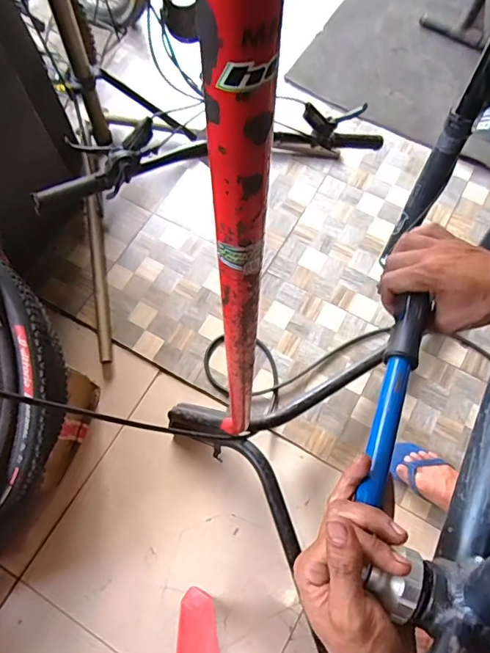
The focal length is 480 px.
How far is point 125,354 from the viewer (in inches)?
50.96

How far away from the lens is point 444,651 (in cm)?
28.4

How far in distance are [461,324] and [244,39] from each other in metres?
0.356

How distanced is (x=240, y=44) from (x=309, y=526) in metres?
1.107

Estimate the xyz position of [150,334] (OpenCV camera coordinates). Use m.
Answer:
(-0.260, 0.021, 1.314)

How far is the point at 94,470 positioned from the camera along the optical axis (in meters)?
1.182

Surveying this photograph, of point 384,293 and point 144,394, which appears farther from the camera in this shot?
point 144,394

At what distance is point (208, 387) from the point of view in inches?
49.61

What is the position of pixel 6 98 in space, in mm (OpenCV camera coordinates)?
(-549, -523, 1096)

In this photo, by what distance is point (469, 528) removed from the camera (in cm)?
34.6

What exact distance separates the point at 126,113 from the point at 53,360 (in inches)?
38.71

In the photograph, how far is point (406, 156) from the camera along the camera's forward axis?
1498 millimetres

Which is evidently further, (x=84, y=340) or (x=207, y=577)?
(x=84, y=340)

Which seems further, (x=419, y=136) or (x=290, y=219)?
(x=419, y=136)

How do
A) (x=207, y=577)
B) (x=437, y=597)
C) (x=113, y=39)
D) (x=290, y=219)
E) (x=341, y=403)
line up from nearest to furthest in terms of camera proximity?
(x=437, y=597)
(x=207, y=577)
(x=341, y=403)
(x=290, y=219)
(x=113, y=39)

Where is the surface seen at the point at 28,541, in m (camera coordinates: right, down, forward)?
(-0.513, 0.508, 1.129)

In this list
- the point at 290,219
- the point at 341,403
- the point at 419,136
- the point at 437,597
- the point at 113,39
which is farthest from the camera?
the point at 113,39

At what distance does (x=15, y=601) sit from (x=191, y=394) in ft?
1.993

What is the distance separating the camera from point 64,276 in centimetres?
135.6

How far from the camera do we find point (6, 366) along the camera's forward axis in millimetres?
835

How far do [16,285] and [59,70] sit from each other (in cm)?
114.2

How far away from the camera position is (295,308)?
4.392ft

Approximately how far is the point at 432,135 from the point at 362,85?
29.1 cm
